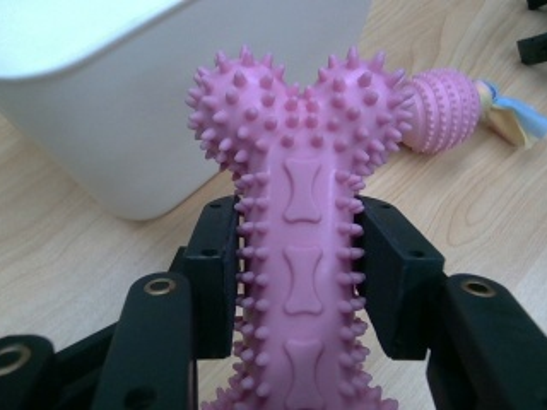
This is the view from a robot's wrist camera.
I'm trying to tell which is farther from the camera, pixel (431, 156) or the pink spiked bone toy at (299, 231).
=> Pixel (431, 156)
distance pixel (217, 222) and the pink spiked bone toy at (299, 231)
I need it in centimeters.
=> 2.3cm
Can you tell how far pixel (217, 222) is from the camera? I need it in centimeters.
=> 8.7cm
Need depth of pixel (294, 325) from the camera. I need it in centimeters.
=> 7.1cm
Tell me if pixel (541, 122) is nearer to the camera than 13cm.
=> No
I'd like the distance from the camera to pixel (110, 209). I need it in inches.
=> 8.8in
